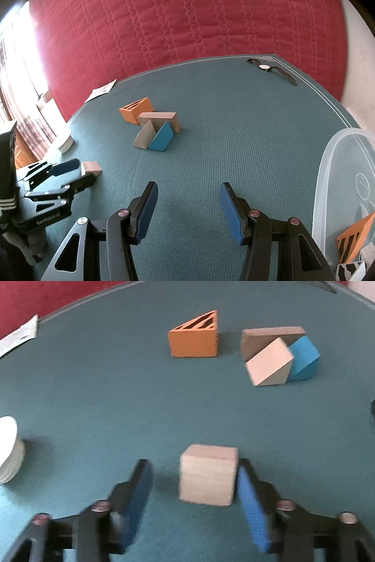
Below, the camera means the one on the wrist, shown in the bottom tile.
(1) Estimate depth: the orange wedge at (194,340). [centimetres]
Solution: 18.7cm
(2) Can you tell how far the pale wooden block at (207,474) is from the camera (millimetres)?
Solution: 111mm
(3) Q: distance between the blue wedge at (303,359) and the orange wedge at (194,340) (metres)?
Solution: 0.095m
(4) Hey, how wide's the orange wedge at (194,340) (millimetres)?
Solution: 44mm
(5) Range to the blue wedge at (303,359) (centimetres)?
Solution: 16.4cm
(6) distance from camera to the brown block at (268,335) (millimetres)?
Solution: 171mm
